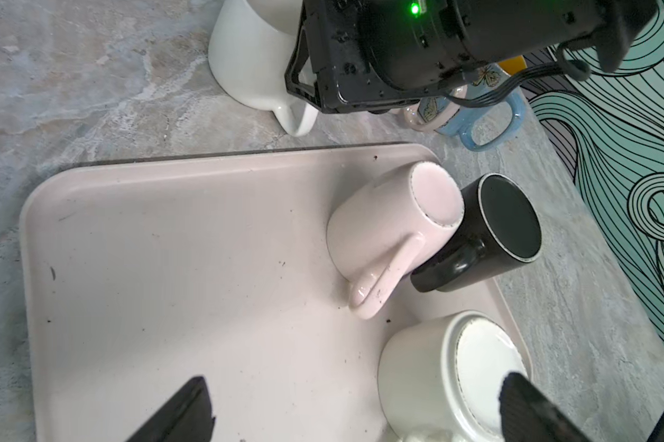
**Question:** If this shot were displayed mirrored, like a selfie preview, is the handle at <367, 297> on the right or left of the black mug at <494, 242>?
**Answer:** right

**Question:** If the black mug at <494, 242> were pushed toward the right edge of the photo, would it get horizontally farther from the handle?
**Answer:** yes

